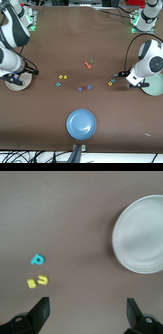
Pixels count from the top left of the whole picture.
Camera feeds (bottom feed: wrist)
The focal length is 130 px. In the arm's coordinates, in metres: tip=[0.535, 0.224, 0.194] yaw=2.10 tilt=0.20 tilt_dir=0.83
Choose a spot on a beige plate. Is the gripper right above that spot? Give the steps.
Beige plate: at (151, 235)
Going straight down, the gripper lands at: (88, 253)
Gap right in the image ≈ 0.166 m
Gap up in the image ≈ 0.044 m
Image right, in the arm's axes = (cos(yaw), sin(yaw)) = (cos(2.10), sin(2.10)) = (-0.505, 0.863)
Image up, in the arm's axes = (-sin(yaw), cos(yaw)) = (-0.863, -0.505)
Move = gap right · image right + gap up · image up = 0.166 · (-0.505, 0.863) + 0.044 · (-0.863, -0.505) = (-0.122, 0.121) m
Target = tip + move = (0.535, 0.224) + (-0.122, 0.121) = (0.413, 0.345) m
Distance to move = √((-0.122)² + 0.121²) = 0.172 m
Lined up (within 0.02 m)? 0.172 ≥ 0.02, so no
